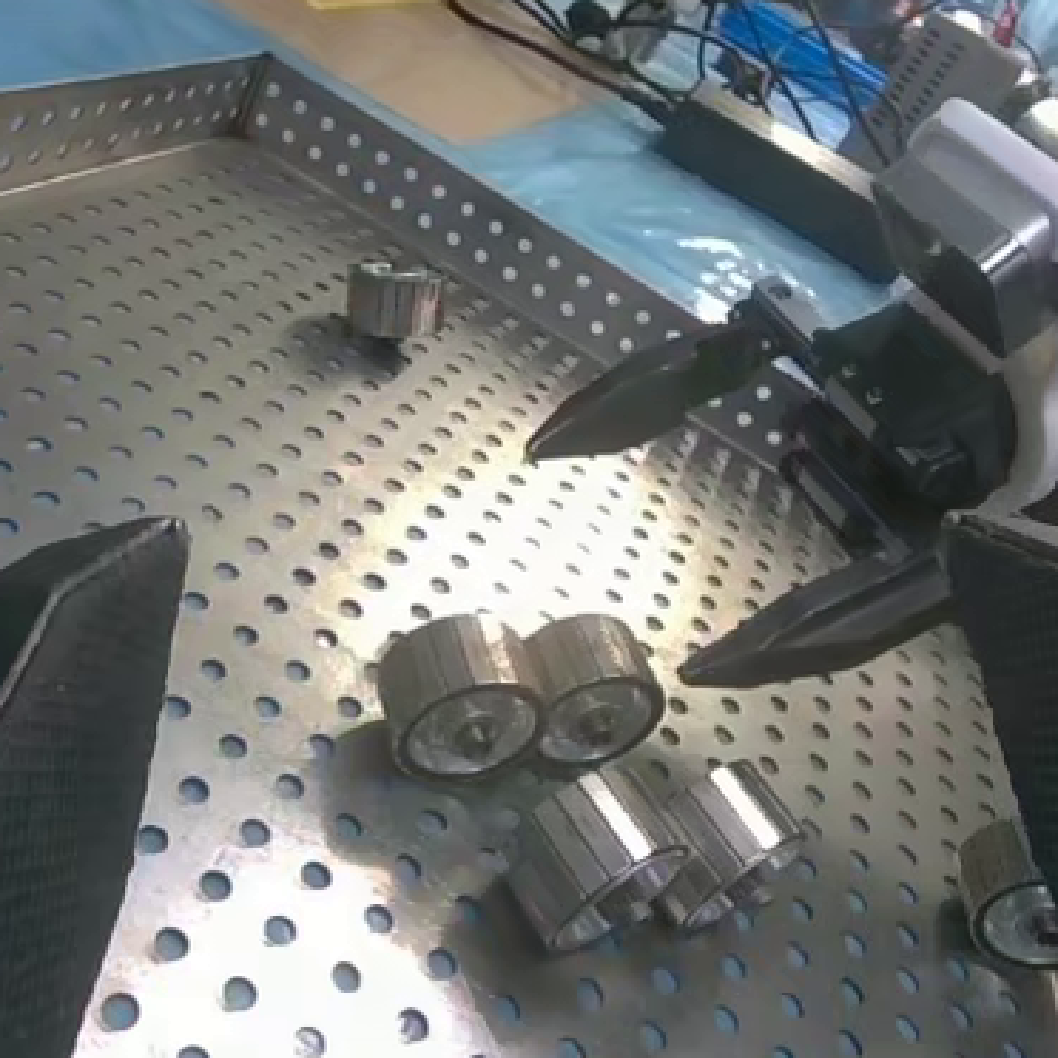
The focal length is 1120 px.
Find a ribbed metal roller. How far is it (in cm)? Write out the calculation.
Location: (595, 851)
Endpoints: (524, 909), (658, 813)
Size in the image = sqrt((658 - 524)**2 + (909 - 813)**2) = 165 px
True size ~ 3.3 cm
Distance = focal length * true size / size in the image = 1120 * 3.3 / 165 = 22.4 cm
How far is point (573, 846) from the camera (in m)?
0.217
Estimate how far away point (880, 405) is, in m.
0.278
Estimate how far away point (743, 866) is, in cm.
22.9
